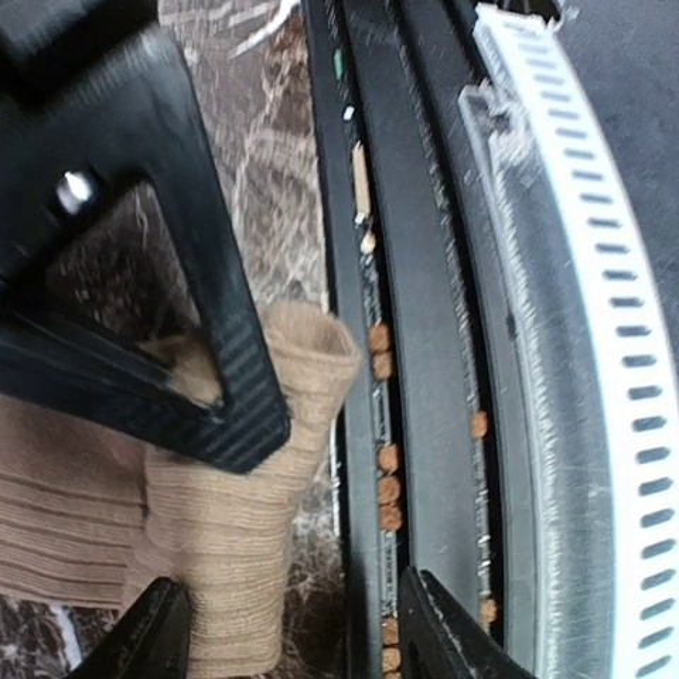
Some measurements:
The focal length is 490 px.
Prompt: From the camera's perspective, should a hand pushing the white perforated strip at (525, 57) sideways toward the gripper start on its left or right side?
Response: Right.

Prompt: With +z pointing forward from the camera, does the tan sock at (217, 526) have the greater z coordinate compared with the white perforated strip at (525, 57)?
Response: No.

Prompt: A point further along the ray from the white perforated strip at (525, 57) past the tan sock at (217, 526) lies on which side of the tan sock at (217, 526), right or left?
Response: Left.

Prompt: A shout from the camera bounces off each object. Which of the white perforated strip at (525, 57) or the tan sock at (217, 526) sends its echo back slower?
Response: The white perforated strip.

